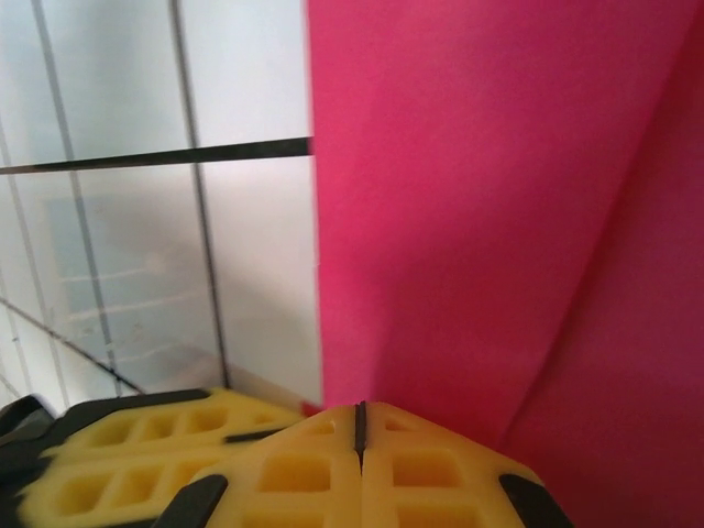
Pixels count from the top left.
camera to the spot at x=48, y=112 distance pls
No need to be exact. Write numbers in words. One hundred eighty-nine millimetres.
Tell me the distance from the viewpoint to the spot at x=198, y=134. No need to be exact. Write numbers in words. One hundred twenty-one millimetres.
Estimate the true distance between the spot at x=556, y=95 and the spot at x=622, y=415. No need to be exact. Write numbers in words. Forty-eight millimetres.
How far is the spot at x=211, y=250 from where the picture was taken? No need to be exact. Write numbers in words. One hundred thirty millimetres.
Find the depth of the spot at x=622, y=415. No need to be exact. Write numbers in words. Sixty-six millimetres.
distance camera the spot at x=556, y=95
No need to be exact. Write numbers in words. Fifty-nine millimetres.
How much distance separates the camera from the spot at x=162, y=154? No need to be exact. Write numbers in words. One hundred thirty-six millimetres.
